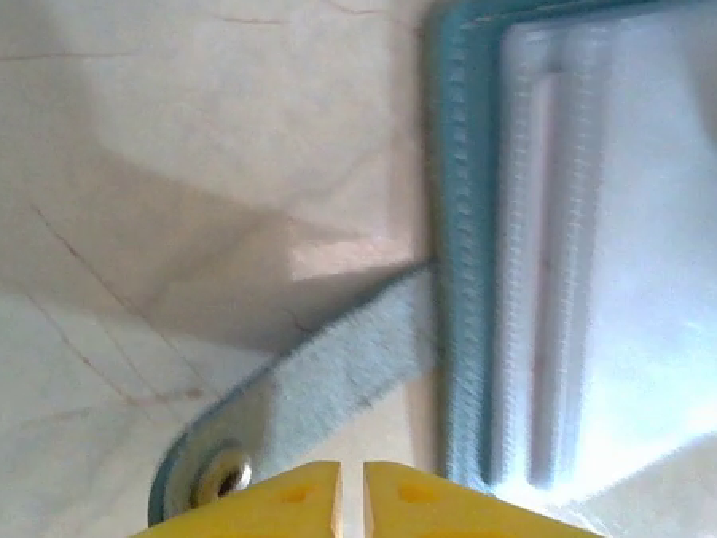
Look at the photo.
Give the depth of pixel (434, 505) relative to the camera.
~75mm
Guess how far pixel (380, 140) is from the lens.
~93mm
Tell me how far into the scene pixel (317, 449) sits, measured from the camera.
~114mm
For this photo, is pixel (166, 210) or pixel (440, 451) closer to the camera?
Pixel (166, 210)
